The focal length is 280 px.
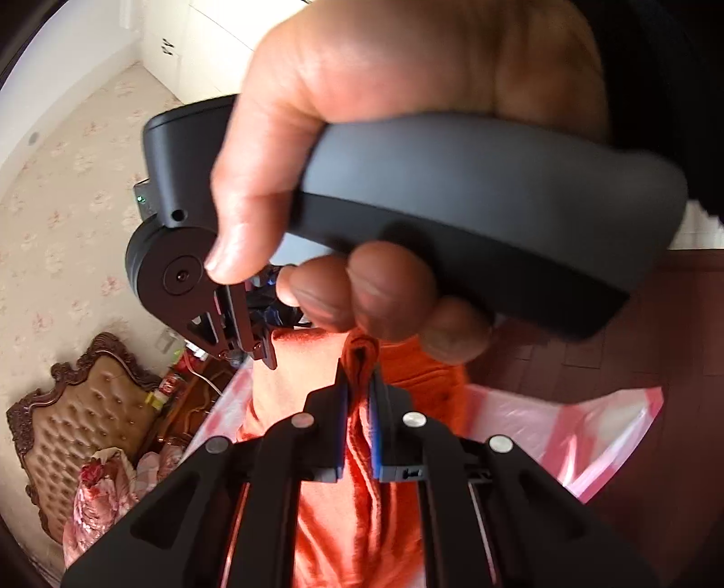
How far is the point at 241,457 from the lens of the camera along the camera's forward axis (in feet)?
0.217

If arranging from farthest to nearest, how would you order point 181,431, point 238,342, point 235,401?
1. point 181,431
2. point 235,401
3. point 238,342

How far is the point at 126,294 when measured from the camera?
3.814 ft

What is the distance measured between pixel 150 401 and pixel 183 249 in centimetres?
157.1

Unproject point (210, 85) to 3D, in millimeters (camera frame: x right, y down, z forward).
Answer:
(-777, -1098, 966)

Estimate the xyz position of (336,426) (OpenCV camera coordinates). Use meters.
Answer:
(-0.008, 0.040, 0.079)

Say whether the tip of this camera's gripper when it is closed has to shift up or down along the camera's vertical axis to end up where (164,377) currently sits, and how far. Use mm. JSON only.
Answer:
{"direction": "down", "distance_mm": 378}

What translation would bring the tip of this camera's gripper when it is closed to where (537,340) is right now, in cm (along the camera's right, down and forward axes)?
(57.5, 10.6, 63.8)

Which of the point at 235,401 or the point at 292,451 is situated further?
the point at 235,401

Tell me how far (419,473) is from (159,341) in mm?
1689

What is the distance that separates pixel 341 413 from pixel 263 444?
29 millimetres

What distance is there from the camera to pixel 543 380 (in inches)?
26.31

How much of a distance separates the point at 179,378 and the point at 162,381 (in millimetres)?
133

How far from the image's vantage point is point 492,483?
56 mm

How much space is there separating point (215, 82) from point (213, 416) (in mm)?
1477

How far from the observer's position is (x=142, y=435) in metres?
1.080

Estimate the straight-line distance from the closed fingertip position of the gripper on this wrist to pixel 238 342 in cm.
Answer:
10.5

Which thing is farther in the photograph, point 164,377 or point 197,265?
point 164,377

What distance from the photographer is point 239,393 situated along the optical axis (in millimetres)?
487

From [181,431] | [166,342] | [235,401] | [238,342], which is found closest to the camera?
[238,342]

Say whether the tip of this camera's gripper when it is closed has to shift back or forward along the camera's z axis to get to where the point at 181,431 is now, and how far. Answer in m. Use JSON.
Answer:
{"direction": "forward", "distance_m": 0.815}

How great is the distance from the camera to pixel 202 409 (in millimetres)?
1011

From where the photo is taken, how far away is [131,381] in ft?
3.592

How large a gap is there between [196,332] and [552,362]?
0.881m

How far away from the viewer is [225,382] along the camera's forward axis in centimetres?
107.8

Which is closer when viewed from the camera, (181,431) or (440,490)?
(440,490)

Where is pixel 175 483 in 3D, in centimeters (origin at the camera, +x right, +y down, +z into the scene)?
(-4.8, 4.8, 4.8)
